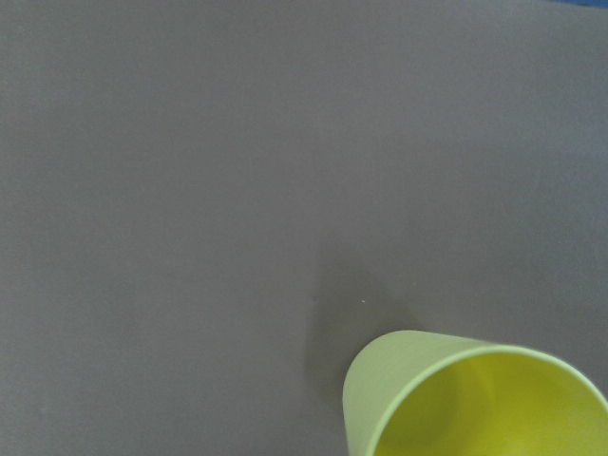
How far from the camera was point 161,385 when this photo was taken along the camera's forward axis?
0.635 feet

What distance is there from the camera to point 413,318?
20.6 centimetres

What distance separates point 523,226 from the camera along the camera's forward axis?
0.213 m

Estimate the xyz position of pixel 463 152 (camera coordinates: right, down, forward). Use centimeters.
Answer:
(7.6, -3.8, 21.3)

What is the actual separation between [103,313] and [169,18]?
13.7 centimetres

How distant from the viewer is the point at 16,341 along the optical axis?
0.621 feet

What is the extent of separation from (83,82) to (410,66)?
15.2cm

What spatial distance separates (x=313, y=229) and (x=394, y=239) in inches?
1.53

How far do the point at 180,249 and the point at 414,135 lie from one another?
0.122m

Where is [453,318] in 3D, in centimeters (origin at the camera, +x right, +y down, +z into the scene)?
(7.0, 4.1, 20.7)

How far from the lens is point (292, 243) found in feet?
0.664

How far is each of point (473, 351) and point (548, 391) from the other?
0.040m

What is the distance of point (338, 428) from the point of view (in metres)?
0.199

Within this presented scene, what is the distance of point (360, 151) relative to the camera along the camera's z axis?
0.682 ft

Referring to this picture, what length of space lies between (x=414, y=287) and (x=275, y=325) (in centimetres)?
6.7

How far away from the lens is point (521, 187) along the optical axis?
0.214m

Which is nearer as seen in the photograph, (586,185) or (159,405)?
(159,405)

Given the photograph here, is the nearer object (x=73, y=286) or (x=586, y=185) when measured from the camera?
(x=73, y=286)

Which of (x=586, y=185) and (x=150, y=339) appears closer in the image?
(x=150, y=339)

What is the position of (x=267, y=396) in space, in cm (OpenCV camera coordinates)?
(-1.7, 7.4, 19.7)

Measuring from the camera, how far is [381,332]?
0.204 m
